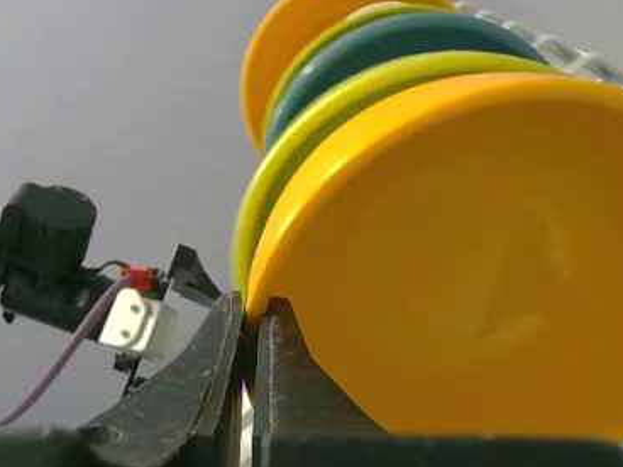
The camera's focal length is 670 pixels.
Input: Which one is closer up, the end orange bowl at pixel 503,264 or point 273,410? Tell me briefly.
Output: Point 273,410 is in front.
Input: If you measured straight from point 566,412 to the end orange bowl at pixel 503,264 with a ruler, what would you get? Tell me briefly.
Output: They're about 40 mm apart.
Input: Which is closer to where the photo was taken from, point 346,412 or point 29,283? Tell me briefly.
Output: Closer: point 346,412
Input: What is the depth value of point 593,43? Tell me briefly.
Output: About 585 mm.
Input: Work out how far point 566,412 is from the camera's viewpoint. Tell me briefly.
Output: About 171 mm from the camera.
